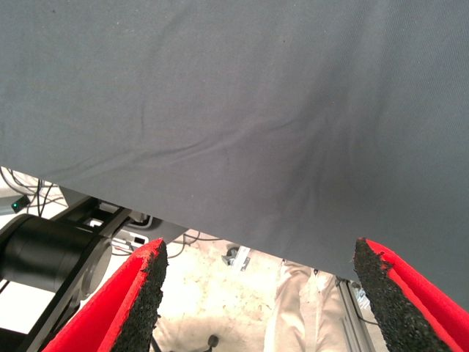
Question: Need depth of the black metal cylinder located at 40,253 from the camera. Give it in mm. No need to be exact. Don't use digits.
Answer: five hundred six millimetres

